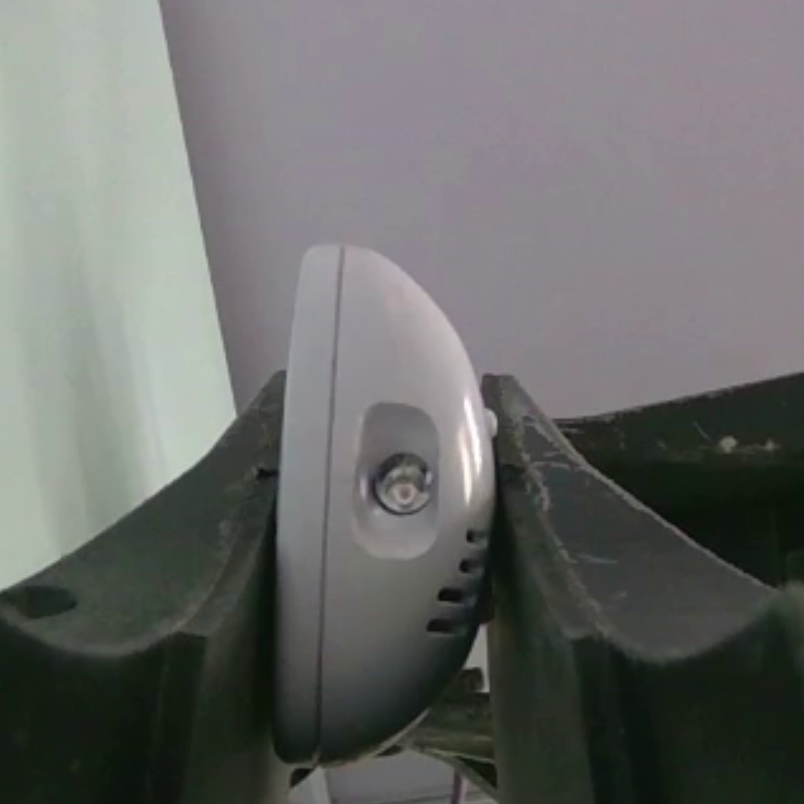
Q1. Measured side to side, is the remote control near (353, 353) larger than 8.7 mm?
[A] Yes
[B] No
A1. A

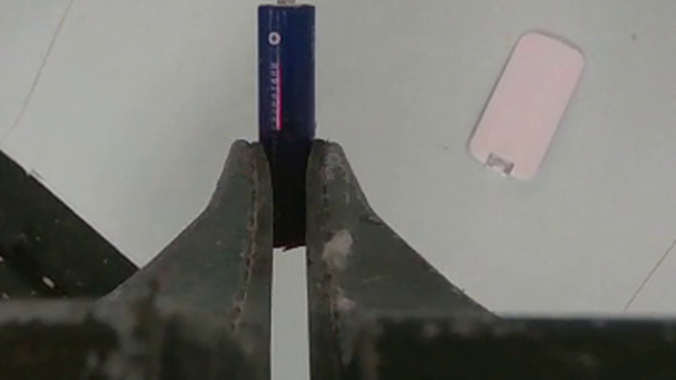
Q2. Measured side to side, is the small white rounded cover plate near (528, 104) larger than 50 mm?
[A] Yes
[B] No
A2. B

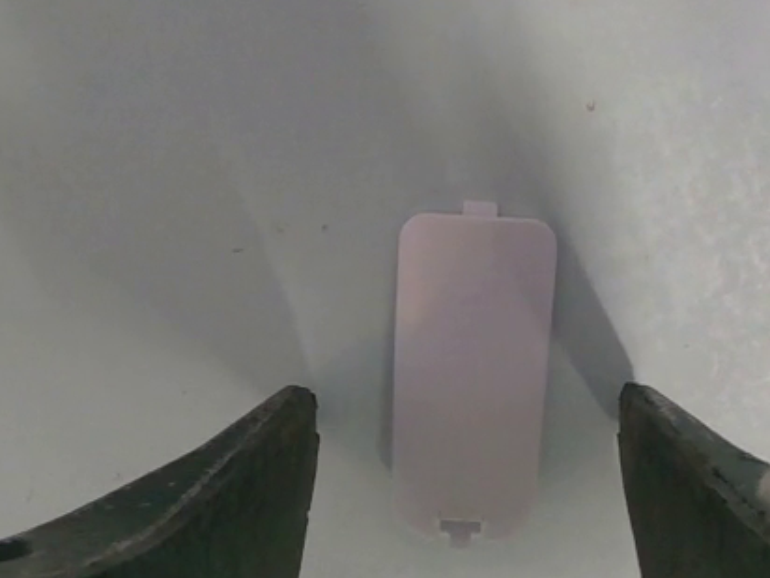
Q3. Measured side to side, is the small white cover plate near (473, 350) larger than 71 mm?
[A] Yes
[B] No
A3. B

